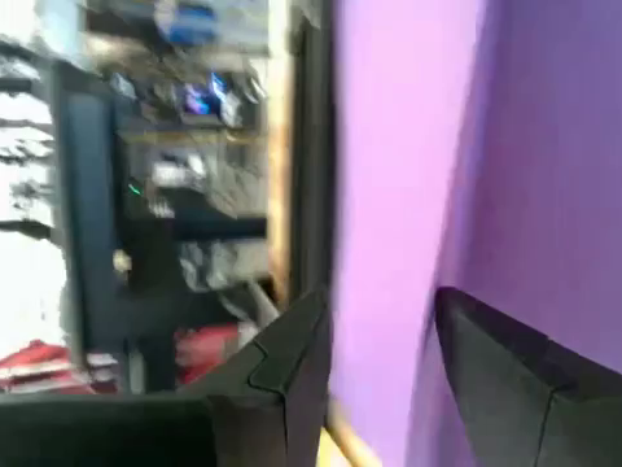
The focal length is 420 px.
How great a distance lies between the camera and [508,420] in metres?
0.07

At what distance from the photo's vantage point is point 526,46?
0.14m

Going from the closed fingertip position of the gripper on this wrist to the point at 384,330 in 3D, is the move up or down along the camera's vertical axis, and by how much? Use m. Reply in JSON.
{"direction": "down", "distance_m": 0.041}

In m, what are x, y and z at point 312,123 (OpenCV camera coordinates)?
(0.002, -0.081, 0.316)

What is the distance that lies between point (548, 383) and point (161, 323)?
72.2 cm

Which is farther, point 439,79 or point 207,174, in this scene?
point 207,174

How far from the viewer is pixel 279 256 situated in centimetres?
43.1

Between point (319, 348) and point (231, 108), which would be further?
point (231, 108)

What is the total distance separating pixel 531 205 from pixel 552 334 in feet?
0.15

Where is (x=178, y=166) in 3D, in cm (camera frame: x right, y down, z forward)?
(-91.2, -46.3, 304.3)

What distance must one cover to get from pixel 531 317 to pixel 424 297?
68 mm

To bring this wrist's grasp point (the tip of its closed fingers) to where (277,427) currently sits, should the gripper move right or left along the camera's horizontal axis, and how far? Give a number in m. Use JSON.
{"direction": "left", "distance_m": 0.025}

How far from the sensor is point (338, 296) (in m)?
0.33

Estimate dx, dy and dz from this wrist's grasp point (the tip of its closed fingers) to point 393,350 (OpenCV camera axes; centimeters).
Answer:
(2.9, 5.2, 14.5)

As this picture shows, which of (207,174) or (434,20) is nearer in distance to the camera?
(434,20)

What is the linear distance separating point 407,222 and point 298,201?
0.517 feet

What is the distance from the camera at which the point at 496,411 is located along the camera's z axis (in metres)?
0.07

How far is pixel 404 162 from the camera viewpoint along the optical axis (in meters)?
0.22

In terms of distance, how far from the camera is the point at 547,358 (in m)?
0.07

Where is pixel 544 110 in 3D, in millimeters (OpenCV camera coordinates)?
(81, -43, 140)

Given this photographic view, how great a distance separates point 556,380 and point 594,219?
0.09 meters

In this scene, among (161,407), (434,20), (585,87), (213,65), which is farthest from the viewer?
(213,65)

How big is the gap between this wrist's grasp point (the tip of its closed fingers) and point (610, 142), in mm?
88

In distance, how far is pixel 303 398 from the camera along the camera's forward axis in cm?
7.0

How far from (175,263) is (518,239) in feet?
2.45

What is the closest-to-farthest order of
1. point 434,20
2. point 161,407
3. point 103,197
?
point 161,407 < point 434,20 < point 103,197

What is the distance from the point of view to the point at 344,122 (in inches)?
11.50
